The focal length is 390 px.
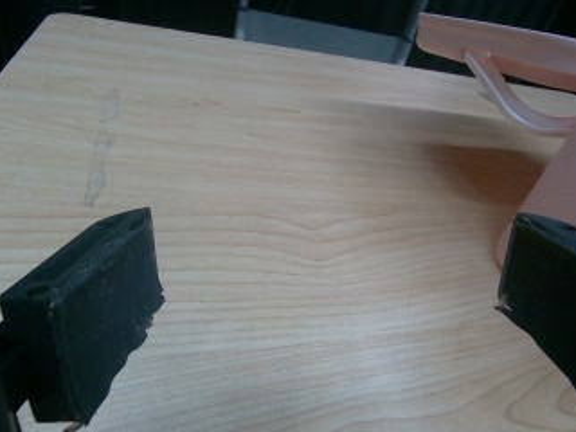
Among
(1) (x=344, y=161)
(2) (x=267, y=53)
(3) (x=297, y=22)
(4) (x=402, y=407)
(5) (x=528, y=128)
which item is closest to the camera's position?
(4) (x=402, y=407)

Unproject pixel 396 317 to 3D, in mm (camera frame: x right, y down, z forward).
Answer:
(53, 50, 189)

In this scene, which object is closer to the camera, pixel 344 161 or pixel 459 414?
pixel 459 414

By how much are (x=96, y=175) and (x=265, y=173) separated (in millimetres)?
103

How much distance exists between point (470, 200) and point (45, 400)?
29.3 cm

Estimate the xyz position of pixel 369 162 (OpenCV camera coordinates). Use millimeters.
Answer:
(64, -42, 306)

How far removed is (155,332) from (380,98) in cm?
35.5

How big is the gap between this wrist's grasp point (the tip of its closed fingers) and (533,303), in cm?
5.3

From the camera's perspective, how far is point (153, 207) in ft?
0.71

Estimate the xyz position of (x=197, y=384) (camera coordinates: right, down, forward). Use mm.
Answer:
(-34, 63, 145)

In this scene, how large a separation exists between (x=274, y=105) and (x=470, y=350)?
0.837 ft

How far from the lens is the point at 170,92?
328 millimetres

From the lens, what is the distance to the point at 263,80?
393mm

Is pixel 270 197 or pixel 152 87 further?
pixel 152 87

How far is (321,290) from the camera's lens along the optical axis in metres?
0.19

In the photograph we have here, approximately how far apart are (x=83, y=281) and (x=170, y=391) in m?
0.10

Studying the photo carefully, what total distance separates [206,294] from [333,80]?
0.33 meters

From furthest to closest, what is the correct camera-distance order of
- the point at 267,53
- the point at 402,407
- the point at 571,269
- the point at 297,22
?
the point at 297,22 → the point at 267,53 → the point at 402,407 → the point at 571,269

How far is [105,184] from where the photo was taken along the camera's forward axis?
22.2 centimetres

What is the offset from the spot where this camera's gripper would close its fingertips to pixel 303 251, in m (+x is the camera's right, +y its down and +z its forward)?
(-0.003, 0.011, 0.099)

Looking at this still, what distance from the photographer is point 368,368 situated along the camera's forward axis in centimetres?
16.5

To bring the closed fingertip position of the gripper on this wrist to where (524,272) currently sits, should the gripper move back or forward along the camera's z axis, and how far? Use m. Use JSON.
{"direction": "back", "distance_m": 0.027}

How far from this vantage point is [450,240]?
24.8 centimetres

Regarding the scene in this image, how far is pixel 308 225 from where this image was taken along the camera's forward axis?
0.756 ft

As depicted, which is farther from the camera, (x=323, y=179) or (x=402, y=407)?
(x=323, y=179)

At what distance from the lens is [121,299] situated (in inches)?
2.93

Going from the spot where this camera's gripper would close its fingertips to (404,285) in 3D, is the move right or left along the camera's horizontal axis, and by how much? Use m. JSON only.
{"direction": "right", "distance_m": 0.051}
